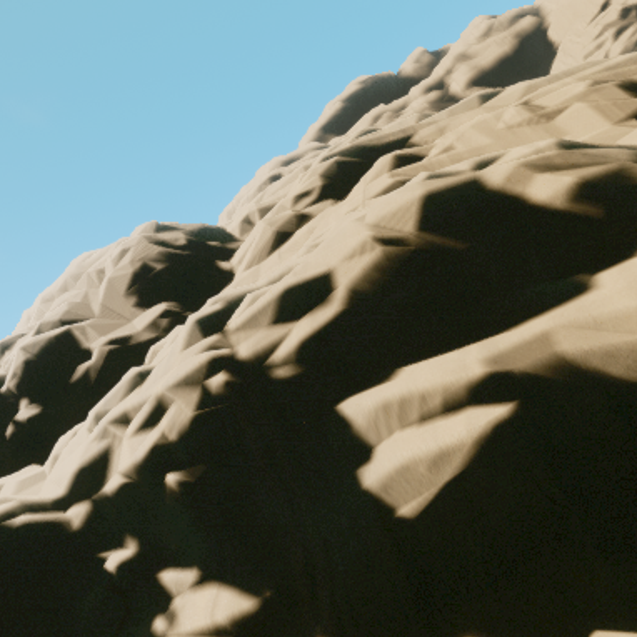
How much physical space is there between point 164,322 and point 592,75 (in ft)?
42.5

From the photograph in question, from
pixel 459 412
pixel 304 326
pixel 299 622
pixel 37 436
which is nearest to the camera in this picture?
pixel 459 412

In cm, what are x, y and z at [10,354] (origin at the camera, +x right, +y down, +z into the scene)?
(-948, 103, 1740)

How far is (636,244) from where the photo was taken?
20.4 feet

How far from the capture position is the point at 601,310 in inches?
222

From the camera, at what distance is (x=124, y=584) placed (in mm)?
8801

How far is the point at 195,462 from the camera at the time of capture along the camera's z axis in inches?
327

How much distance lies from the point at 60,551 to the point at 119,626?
1.73 meters

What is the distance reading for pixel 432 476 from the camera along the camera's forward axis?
19.0ft

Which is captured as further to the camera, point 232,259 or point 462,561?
point 232,259

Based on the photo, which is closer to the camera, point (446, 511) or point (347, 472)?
point (446, 511)

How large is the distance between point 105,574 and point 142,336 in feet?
24.1

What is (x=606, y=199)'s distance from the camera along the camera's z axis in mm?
6595

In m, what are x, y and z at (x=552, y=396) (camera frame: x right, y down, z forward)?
(2.46, 0.80, 5.49)

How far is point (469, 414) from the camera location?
5740 mm

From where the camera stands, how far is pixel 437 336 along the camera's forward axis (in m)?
7.20

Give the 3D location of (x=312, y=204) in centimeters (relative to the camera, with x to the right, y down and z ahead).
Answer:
(-14, -342, 1563)

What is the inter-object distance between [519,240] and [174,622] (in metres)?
7.06

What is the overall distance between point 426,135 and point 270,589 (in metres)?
12.0

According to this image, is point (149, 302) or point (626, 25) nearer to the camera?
point (149, 302)

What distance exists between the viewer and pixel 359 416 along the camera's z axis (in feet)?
22.6

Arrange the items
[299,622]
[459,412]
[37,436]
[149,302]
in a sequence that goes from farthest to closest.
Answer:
[149,302] → [37,436] → [299,622] → [459,412]

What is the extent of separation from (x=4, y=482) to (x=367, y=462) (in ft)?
31.0
